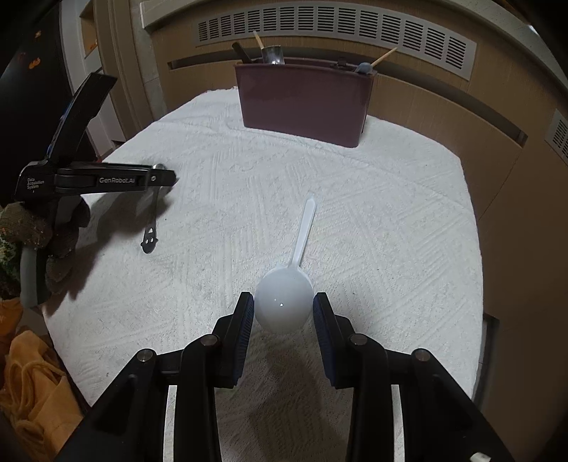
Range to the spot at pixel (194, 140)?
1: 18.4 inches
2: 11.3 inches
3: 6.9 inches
2
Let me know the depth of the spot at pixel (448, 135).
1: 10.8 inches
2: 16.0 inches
1
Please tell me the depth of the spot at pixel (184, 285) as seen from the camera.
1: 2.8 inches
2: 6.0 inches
2
